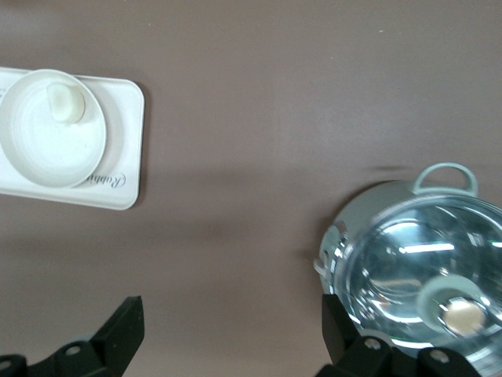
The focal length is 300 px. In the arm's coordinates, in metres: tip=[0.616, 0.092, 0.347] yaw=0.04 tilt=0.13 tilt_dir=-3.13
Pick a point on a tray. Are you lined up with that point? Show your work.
Tray: pixel (126, 169)
Going straight down, the gripper lands at: (272, 201)
Error right in the image ≈ -0.251 m
Error up in the image ≈ 0.057 m
Image right, in the arm's axes = (cos(yaw), sin(yaw)) = (cos(0.04), sin(0.04)) = (0.999, 0.040)
Image up, in the arm's axes = (-sin(yaw), cos(yaw)) = (-0.040, 0.999)
Move = error right * image right + error up * image up = -0.251 * (0.999, 0.040) + 0.057 * (-0.040, 0.999) = (-0.253, 0.047) m
New position = tip + move = (0.616, 0.092) + (-0.253, 0.047) = (0.363, 0.139) m
Distance to move = sqrt((-0.253)^2 + 0.047^2) = 0.257 m
Lined up (within 0.02 m)? 0.257 >= 0.02, so no
